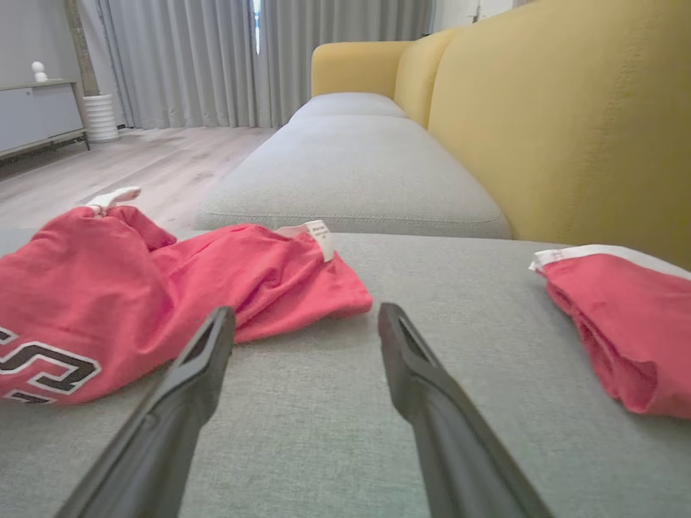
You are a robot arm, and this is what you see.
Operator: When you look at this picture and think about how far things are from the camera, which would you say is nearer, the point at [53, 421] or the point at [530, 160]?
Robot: the point at [53, 421]
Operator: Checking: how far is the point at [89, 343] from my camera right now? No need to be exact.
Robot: approx. 17 cm
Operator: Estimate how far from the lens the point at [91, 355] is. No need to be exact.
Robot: approx. 17 cm
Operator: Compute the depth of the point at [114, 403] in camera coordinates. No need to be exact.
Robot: approx. 18 cm
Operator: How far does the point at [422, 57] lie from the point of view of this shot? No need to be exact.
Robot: approx. 165 cm
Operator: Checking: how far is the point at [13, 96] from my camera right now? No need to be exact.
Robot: approx. 188 cm
